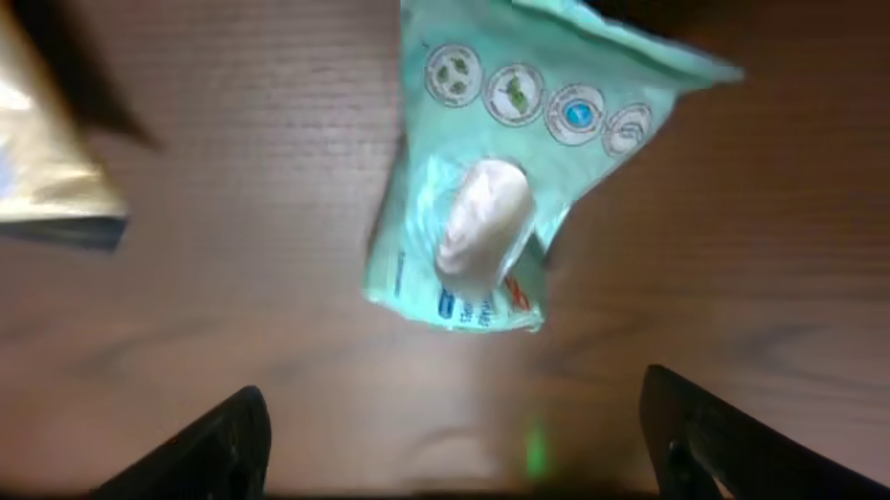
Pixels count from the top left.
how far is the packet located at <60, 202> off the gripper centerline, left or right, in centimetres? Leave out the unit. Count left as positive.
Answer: 11.4
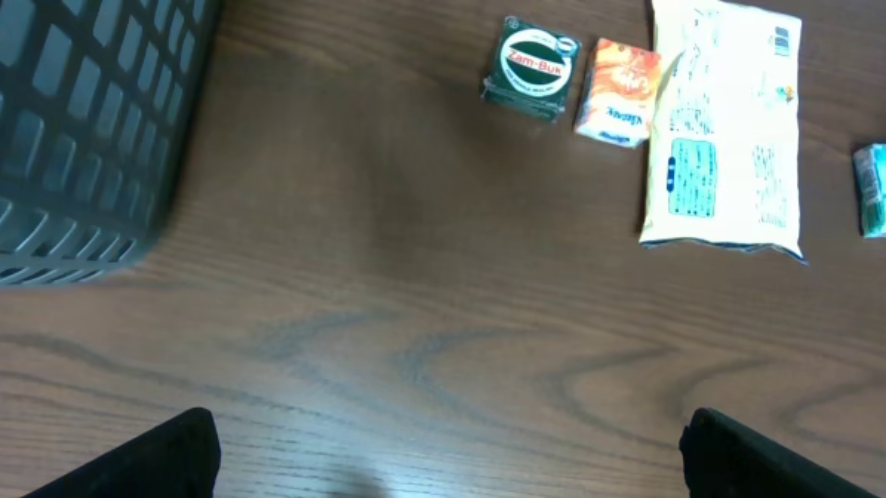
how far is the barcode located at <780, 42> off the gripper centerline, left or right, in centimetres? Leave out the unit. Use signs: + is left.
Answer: -26.4
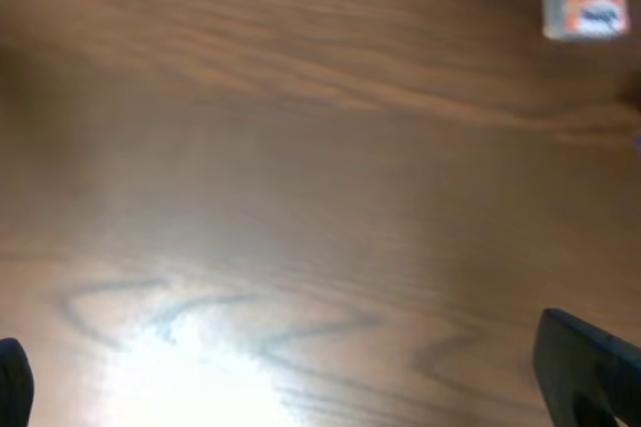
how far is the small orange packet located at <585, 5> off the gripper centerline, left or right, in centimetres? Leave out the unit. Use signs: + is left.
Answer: -25.6
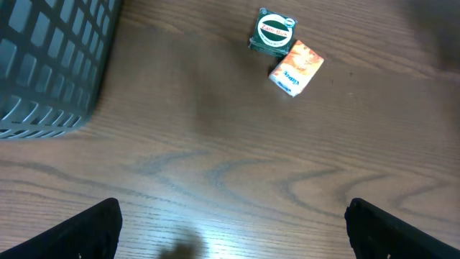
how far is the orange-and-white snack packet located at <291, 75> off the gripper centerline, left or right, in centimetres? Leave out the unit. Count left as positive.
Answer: -9.0
